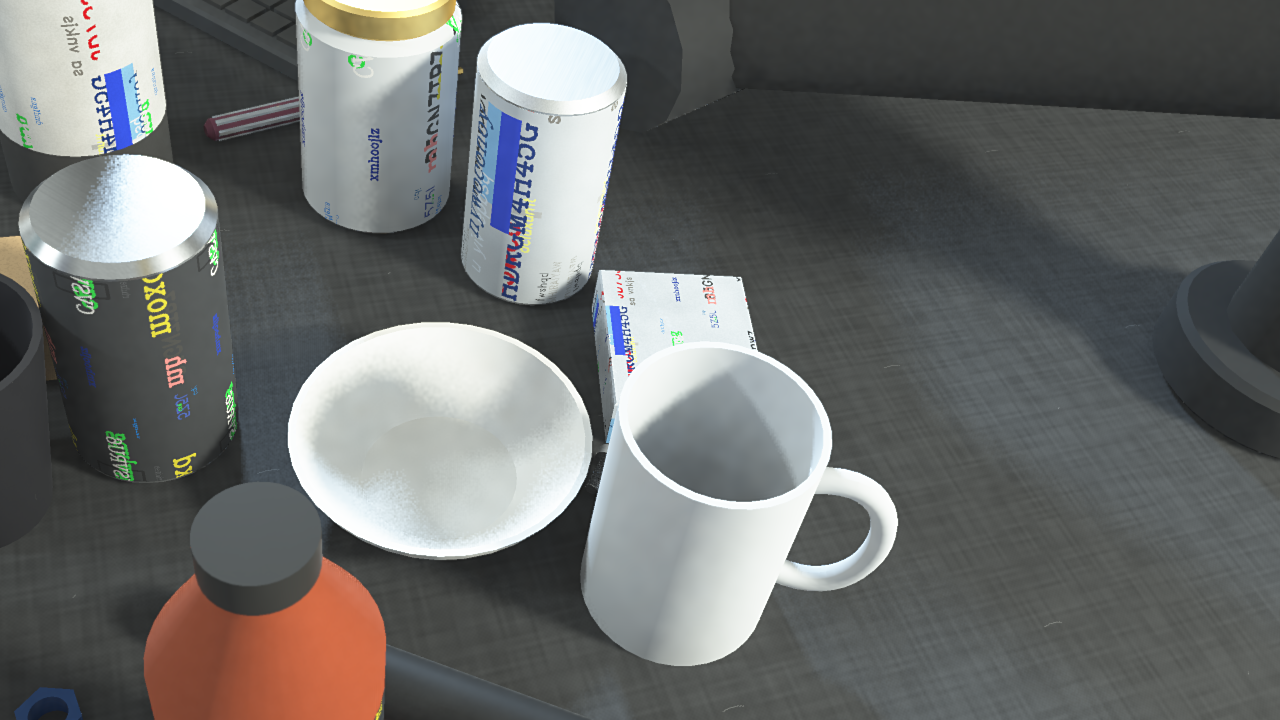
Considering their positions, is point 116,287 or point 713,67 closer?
point 116,287

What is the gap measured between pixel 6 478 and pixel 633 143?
15.21 inches

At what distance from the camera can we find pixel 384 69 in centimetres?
55.8

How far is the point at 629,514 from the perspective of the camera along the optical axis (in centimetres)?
44.7

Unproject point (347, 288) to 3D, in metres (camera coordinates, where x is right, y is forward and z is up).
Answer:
(-0.141, 0.606, 0.034)

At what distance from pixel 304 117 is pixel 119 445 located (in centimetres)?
18.8

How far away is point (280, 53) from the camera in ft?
2.303

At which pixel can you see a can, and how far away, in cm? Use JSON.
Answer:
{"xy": [539, 161], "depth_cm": 54.9}

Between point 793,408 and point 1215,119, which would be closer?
point 793,408

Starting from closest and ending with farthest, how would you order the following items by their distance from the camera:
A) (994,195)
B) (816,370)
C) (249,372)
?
(249,372) < (816,370) < (994,195)

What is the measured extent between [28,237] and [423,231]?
234 millimetres

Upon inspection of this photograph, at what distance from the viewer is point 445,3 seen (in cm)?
55.8

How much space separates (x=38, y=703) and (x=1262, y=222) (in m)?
0.707

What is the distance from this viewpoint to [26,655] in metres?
0.456

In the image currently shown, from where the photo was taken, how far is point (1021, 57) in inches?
21.31

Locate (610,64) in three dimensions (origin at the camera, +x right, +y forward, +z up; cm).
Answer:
(-1.3, 55.5, 13.0)

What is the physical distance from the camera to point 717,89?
60.3 centimetres

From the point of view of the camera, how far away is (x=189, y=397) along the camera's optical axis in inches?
19.08
